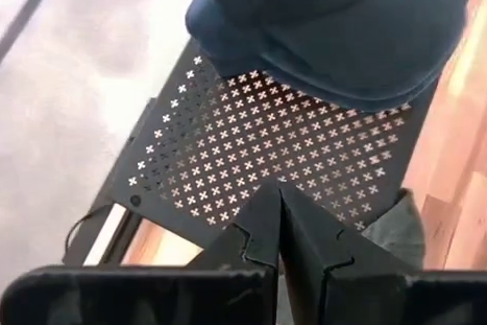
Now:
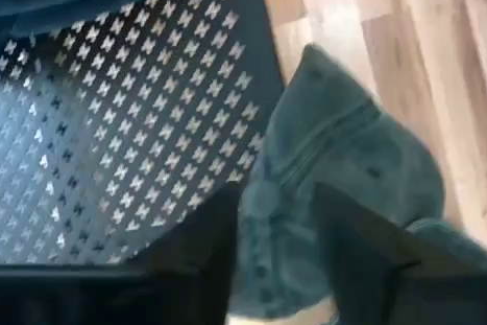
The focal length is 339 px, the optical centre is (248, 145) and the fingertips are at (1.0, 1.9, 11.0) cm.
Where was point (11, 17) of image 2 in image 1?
[273, 66]
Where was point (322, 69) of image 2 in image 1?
[413, 214]
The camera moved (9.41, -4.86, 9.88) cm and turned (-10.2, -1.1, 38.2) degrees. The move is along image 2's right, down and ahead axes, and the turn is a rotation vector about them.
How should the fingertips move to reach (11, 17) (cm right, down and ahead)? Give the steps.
In image 1: (273, 66)
Lens distortion: small
Without the rotation = (273, 66) rotated by (10.2, 1.1, -38.2) degrees = (203, 3)
Shift in x = 203 - 11 = 192 px
Pixels from centre = 203 - 248 = -45 px
Depth = (focal length * move right - pixels from centre * move ahead) / shift = (339 * 9.41 - (-45) * 9.88) / 192 = (3189.99 - (-444.6)) / 192 = 3634.59 / 192 = 18.9 cm
Right of the camera ~ -13.3 cm
Down from the camera ~ -7.3 cm
Offset = (right, down, depth) - fingertips = (-13.3, -7.3, 18.9) - (1.0, 1.9, 11.0) = (-14.3, -9.2, 7.9) cm
Would the fingertips close on that exact spot? no
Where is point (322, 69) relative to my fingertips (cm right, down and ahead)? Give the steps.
In image 1: (413, 214)
Lens distortion: small
Without the rotation = (413, 214) rotated by (10.2, 1.1, -38.2) degrees = (410, 37)
Shift in x = 410 - 322 = 88 px
Pixels from centre = 410 - 248 = 162 px
Depth = (focal length * move right - pixels from centre * move ahead) / shift = (339 * 9.41 - 162 * 9.88) / 88 = (3189.99 - 1600.56) / 88 = 1589.43 / 88 = 18.1 cm
Right of the camera = (x - centre x) * depth / focal length = (322 - 248) * 18.1 / 339 = 4.0 cm
Down from the camera = (y - centre y) * depth / focal length = (69 - 145) * 18.1 / 339 = -4.1 cm
Offset = (right, down, depth) - fingertips = (4.0, -4.1, 18.1) - (1.0, 1.9, 11.0) = (3.0, -6.0, 7.1) cm
Would the fingertips close on that exact spot? no
